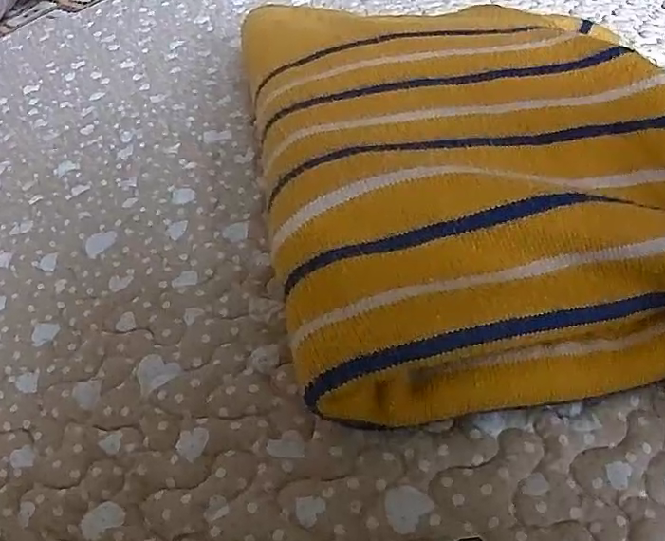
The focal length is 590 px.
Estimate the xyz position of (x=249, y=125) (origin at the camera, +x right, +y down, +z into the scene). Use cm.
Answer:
(-4.6, -8.7, 33.9)

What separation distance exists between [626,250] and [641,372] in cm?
3.9

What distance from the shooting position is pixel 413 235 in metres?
0.191

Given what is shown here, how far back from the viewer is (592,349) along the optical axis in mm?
176

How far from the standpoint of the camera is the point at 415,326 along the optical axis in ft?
0.573

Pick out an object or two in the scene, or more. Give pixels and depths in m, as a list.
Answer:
- beige quilted bedspread (103, 496): 0.167 m
- yellow knit garment (511, 202): 0.193 m

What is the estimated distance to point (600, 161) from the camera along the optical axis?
0.205 m

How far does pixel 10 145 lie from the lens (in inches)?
14.90

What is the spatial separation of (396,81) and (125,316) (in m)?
0.159

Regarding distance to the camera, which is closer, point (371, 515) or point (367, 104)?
point (371, 515)

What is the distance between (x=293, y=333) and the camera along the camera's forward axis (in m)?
0.188

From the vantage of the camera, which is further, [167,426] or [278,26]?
[278,26]

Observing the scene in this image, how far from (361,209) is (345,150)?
1.32 inches

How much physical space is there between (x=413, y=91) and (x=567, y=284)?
11.4cm

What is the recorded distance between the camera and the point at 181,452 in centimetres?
17.9

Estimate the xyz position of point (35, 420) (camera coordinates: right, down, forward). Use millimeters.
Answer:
(-110, 55, 193)

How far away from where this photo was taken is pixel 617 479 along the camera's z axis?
0.156 metres

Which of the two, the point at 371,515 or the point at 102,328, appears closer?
the point at 371,515
